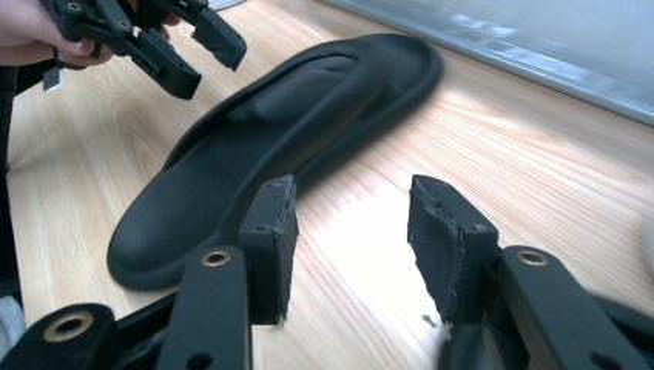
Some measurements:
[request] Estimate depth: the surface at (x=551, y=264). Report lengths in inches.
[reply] 2.6 inches or so.
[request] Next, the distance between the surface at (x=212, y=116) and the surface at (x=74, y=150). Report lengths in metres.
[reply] approx 0.191 metres
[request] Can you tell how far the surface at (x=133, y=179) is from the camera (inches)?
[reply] Looks like 11.5 inches.
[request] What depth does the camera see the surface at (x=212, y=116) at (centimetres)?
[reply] The surface at (x=212, y=116) sits about 24.7 centimetres away.
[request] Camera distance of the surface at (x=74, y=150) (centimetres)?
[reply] Roughly 33.5 centimetres.
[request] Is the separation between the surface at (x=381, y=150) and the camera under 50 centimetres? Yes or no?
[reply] Yes.
